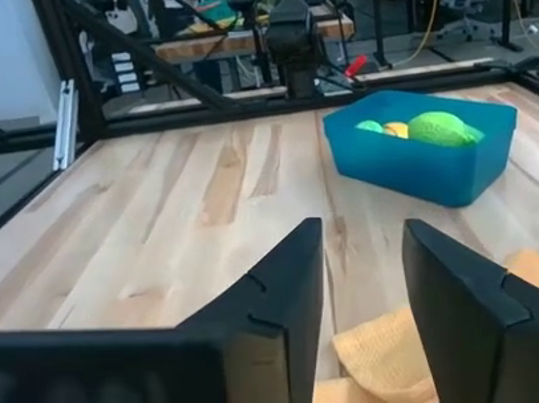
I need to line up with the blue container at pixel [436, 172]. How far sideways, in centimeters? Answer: Right 8.8 cm.
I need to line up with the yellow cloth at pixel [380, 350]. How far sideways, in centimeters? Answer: Right 1.9 cm.
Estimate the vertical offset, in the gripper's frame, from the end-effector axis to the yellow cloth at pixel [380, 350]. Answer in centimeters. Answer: Down 15.1 cm.
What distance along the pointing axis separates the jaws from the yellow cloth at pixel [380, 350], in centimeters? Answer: 11.8 cm.
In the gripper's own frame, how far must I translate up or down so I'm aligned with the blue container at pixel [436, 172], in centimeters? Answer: Down 9.8 cm.
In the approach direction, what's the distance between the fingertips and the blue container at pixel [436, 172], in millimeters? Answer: 288 mm.
